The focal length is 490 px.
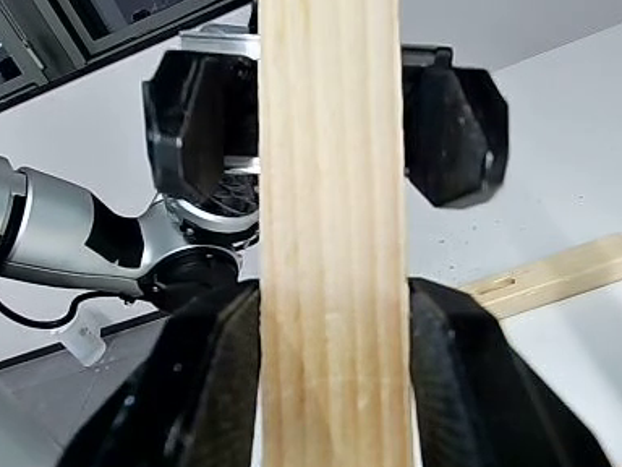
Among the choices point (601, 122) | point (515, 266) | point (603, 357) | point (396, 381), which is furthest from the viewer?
point (601, 122)

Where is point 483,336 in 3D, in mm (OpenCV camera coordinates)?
(26, 15, 70)

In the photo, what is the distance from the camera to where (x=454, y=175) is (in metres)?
0.115

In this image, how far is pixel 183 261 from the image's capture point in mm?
352

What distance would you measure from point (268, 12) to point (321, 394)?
0.079 metres

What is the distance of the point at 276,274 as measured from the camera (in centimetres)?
9.6

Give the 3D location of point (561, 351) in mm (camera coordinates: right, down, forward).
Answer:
(172, 81, 320)

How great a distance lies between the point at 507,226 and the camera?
0.452 m

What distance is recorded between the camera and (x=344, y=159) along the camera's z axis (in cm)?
9.7

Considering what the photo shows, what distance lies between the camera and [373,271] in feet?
0.305

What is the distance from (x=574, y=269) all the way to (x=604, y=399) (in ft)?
0.346

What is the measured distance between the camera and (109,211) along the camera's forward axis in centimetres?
36.4

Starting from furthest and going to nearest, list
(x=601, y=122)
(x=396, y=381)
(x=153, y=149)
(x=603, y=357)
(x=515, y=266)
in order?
(x=601, y=122)
(x=515, y=266)
(x=603, y=357)
(x=153, y=149)
(x=396, y=381)

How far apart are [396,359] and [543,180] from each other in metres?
0.466

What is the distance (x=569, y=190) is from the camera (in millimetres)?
459

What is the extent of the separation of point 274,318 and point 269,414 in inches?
0.70

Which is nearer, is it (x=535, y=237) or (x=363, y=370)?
(x=363, y=370)

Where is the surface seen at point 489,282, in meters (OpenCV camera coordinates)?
(0.145, 0.040, 0.385)

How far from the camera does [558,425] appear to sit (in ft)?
0.189

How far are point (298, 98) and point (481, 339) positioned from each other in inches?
2.33

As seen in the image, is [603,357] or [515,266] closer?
[603,357]

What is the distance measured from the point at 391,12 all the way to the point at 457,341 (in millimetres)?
68
